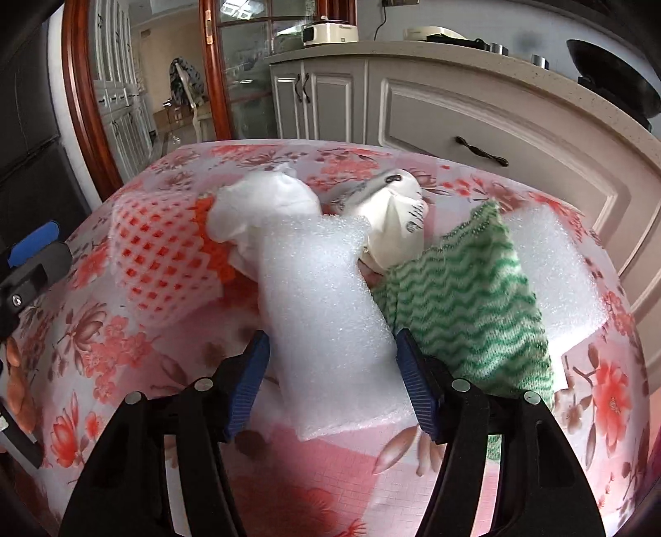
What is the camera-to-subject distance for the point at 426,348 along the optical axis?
0.10 m

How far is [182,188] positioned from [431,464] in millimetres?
383

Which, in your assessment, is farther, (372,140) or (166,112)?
(166,112)

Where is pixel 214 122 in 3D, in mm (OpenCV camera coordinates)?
(-653, -832, 1115)

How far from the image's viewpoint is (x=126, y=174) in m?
1.28

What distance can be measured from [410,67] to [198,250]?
59.5cm

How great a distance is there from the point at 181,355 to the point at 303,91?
1.04 m

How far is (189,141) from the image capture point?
2.60m

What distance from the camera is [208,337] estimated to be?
0.471 ft

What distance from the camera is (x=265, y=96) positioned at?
49.22 inches

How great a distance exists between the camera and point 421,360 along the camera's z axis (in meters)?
0.09

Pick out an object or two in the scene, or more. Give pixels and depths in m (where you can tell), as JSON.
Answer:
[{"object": "green wavy cloth", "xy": [467, 306]}, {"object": "crushed white carton", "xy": [397, 223], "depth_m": 0.157}, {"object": "crumpled white bag", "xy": [265, 207], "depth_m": 0.128}, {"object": "white foam sheet", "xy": [326, 314], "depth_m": 0.112}]

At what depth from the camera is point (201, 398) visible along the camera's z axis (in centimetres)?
6.5

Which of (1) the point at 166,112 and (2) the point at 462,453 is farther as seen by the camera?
(1) the point at 166,112

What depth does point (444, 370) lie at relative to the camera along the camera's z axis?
0.08 m

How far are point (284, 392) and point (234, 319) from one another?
65mm

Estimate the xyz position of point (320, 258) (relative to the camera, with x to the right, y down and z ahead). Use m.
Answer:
(-0.006, -0.007, 0.121)

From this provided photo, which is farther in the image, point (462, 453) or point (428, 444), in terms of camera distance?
point (428, 444)
